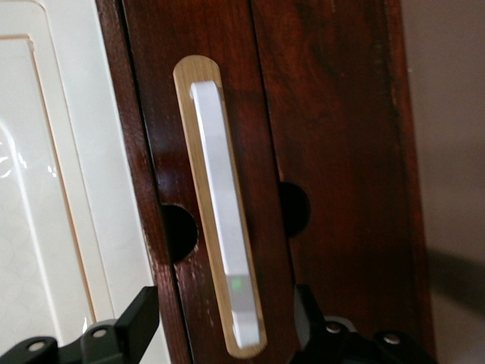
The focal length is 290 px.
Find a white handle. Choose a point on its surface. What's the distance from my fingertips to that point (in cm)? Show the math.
Where the fingertips would meet: at (222, 280), depth ≈ 16.3 cm
White handle: at (217, 158), depth ≈ 15.9 cm
Forward = object depth - fingertip depth = 15.9 - 16.3 = -0.4 cm
Right of the fingertips ≈ -0.2 cm
Down from the fingertips ≈ -6.7 cm
Total distance = √(forward² + right² + down²) = √((-0.4)² + (-0.2)² + (-6.7)²) = 6.7 cm
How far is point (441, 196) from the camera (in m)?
0.202
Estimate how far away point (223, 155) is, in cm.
15.9
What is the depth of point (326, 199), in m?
0.206
